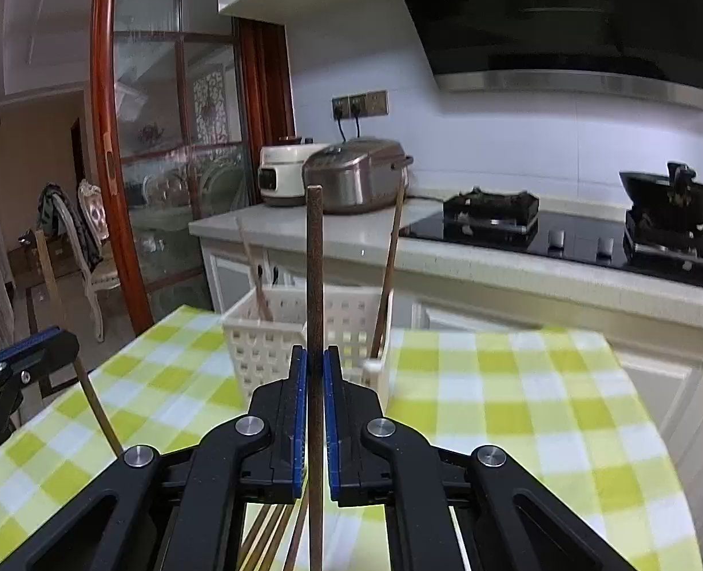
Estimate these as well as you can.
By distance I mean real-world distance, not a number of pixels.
The Euclidean distance from the spot at pixel (x=597, y=261) to the spot at pixel (x=399, y=287) measures three hundred ninety-eight millimetres.
A straight line from the spot at pixel (x=470, y=375) to the spot at pixel (x=150, y=110) would be one thousand three hundred thirty-five millimetres long.
Comparing the spot at pixel (x=470, y=375) with the spot at pixel (x=399, y=287), the object at greater depth is the spot at pixel (x=399, y=287).
From the lens, the spot at pixel (x=82, y=113) is about three thousand six hundred twelve millimetres away.
